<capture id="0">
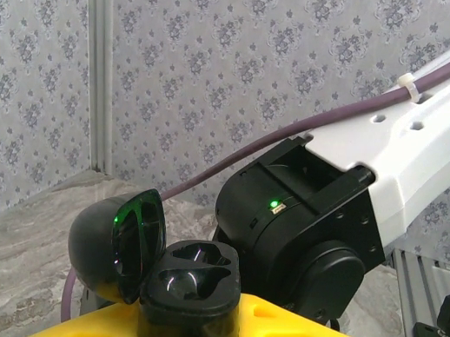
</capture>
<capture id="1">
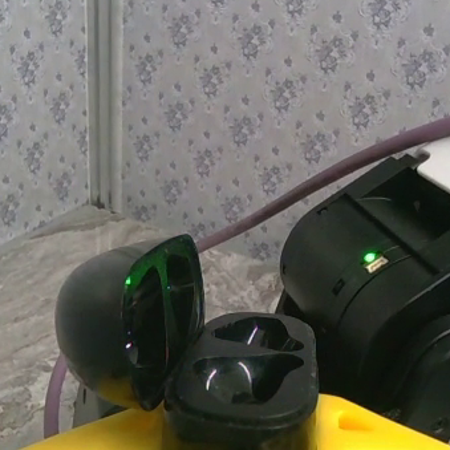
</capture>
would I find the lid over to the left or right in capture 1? left
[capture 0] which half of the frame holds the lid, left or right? left
